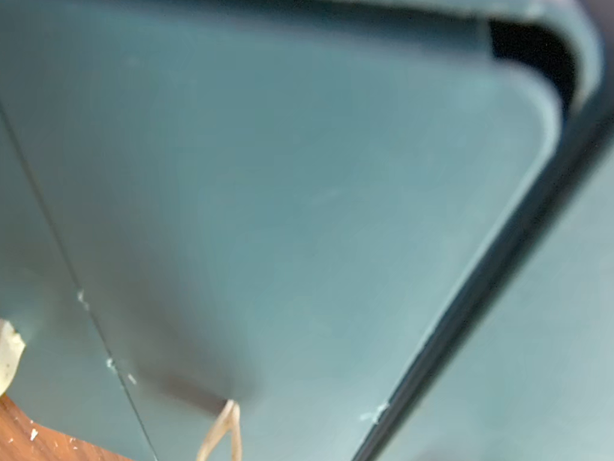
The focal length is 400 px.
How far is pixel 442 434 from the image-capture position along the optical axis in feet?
0.288

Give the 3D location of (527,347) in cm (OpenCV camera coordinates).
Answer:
(3.4, 1.8, 6.6)

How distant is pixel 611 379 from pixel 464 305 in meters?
0.026

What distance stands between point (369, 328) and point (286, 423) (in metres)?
0.049

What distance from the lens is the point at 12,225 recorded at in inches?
2.97

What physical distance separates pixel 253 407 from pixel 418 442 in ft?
0.134

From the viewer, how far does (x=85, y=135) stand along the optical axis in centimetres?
5.6

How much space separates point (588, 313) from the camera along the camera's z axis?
6.0 cm

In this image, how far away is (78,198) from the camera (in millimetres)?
65

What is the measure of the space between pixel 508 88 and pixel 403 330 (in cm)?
3.8

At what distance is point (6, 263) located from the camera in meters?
0.086

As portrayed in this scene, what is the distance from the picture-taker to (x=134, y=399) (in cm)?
12.0

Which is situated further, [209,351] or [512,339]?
[209,351]

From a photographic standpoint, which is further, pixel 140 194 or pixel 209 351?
pixel 209 351

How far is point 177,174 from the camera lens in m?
0.057

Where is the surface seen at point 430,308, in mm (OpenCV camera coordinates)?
(19, 12, 65)

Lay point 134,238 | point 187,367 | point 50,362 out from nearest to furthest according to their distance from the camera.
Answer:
point 134,238
point 187,367
point 50,362

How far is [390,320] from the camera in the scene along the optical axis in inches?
2.69

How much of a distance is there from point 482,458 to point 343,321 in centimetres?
5.1

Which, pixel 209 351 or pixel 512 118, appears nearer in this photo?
pixel 512 118

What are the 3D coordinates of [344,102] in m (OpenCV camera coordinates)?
(0.004, -0.013, 0.047)

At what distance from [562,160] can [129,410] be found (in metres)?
0.135

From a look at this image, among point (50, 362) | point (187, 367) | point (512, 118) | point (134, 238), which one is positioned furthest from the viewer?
point (50, 362)
